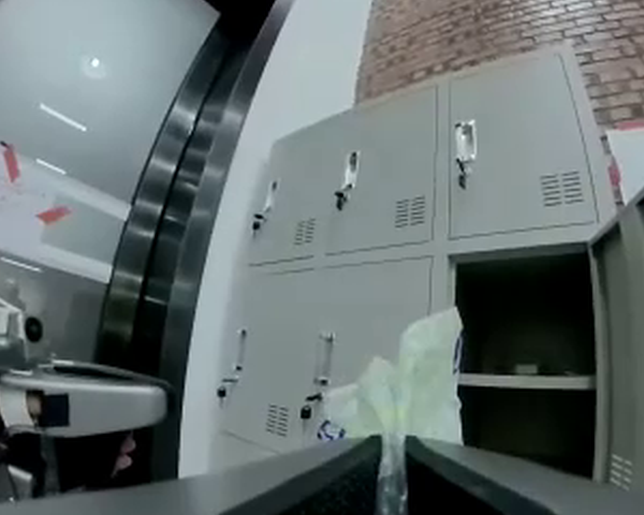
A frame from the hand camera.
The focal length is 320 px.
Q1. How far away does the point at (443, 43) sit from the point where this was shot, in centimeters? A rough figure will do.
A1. The point at (443, 43) sits about 133 centimeters away.

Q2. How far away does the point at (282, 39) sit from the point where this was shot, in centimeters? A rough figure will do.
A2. The point at (282, 39) sits about 121 centimeters away.

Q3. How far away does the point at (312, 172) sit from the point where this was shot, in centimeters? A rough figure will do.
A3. The point at (312, 172) sits about 89 centimeters away.

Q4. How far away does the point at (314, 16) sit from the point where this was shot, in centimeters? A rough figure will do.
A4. The point at (314, 16) sits about 139 centimeters away.

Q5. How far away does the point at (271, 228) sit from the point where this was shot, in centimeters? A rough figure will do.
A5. The point at (271, 228) sits about 92 centimeters away.

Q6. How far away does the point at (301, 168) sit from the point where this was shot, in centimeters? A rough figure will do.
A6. The point at (301, 168) sits about 93 centimeters away.

